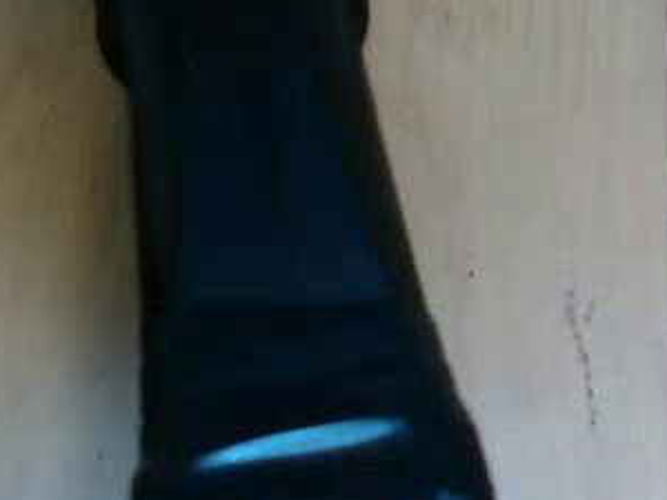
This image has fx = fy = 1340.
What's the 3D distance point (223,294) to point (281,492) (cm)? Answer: 2.6 cm
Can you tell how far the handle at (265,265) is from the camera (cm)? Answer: 14.3 cm
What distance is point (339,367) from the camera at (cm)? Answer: 13.2 cm
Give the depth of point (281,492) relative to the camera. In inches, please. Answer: 4.8 in
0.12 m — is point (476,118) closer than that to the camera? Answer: no
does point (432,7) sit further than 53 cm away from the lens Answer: no
